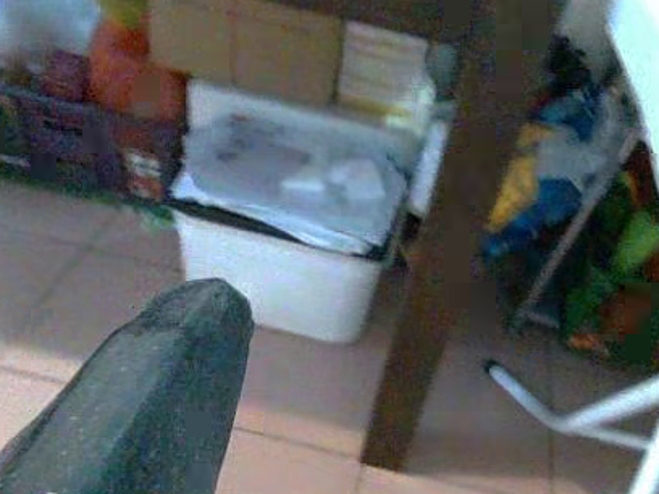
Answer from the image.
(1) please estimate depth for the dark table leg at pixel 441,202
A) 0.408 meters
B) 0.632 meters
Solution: B) 0.632 meters
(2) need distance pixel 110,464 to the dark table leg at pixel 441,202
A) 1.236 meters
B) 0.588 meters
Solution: B) 0.588 meters
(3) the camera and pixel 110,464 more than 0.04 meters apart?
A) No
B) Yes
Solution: B) Yes
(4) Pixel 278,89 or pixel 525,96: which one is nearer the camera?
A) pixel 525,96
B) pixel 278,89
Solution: A) pixel 525,96
